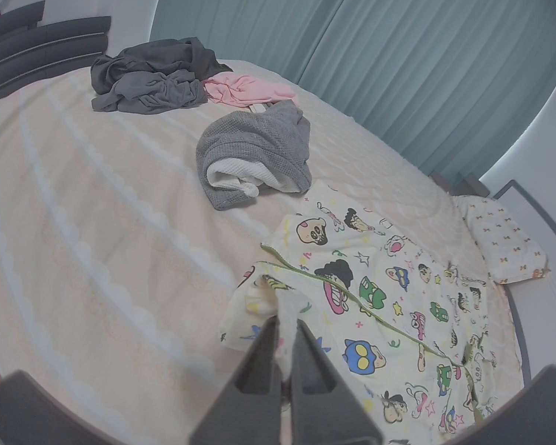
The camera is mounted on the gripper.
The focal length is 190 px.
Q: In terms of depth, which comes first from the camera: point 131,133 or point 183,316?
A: Point 183,316
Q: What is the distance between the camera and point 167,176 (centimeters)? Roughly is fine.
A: Roughly 22 centimeters
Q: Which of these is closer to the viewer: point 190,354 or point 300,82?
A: Point 190,354
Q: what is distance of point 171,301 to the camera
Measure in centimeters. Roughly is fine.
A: Roughly 14 centimeters
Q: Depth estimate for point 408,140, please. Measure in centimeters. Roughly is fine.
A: Roughly 122 centimeters
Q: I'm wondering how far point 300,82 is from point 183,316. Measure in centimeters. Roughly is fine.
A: Roughly 158 centimeters
